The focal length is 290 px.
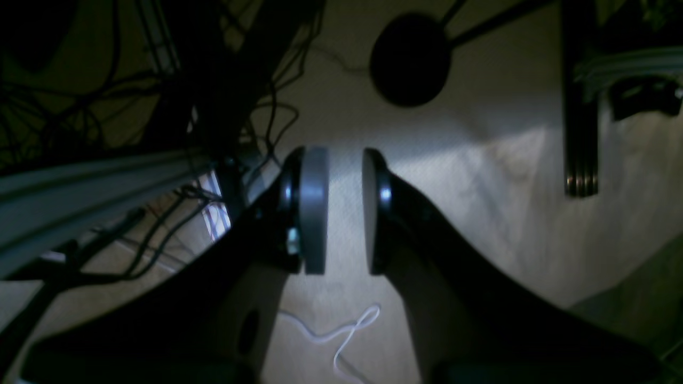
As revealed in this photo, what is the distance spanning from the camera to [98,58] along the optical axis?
0.620 m

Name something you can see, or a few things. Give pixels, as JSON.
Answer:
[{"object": "thin white cord", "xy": [341, 330]}]

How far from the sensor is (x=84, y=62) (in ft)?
2.023

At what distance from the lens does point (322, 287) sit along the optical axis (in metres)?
0.911
